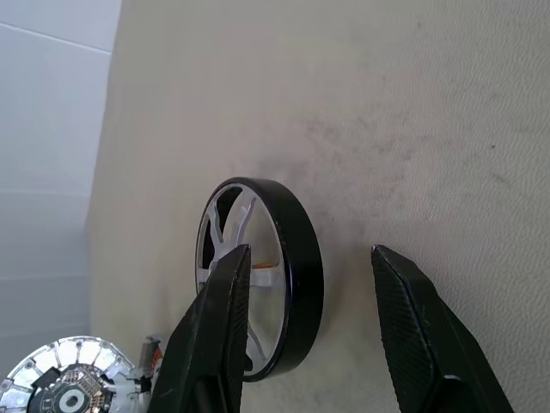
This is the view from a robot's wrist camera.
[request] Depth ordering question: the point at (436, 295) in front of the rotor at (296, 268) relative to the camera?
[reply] Yep.
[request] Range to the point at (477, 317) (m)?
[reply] 0.087m.
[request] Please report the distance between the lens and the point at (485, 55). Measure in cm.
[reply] 8.7cm.
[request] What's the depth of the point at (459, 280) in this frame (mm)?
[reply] 90mm.
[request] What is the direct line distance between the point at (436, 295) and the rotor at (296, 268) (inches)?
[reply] 1.7in.
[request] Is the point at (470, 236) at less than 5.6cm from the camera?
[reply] Nope.
